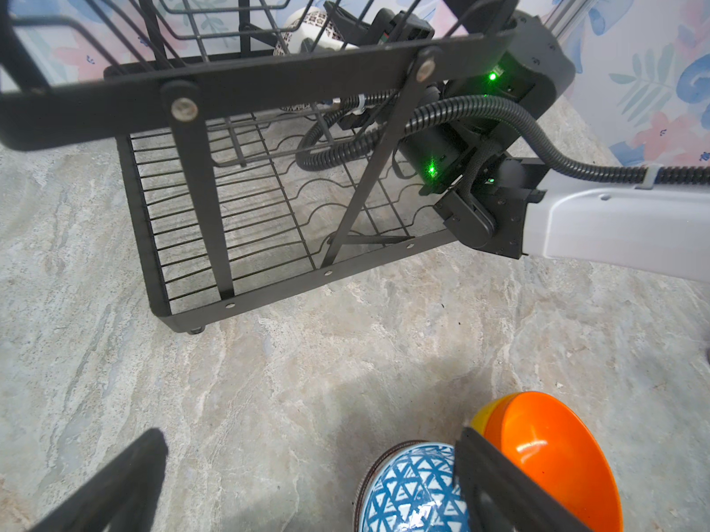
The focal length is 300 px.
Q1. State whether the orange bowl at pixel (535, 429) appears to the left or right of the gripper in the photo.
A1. Right.

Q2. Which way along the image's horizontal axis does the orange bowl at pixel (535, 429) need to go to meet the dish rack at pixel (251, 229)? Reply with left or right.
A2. Left.

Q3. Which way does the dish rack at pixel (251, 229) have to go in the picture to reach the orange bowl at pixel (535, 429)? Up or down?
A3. Down.

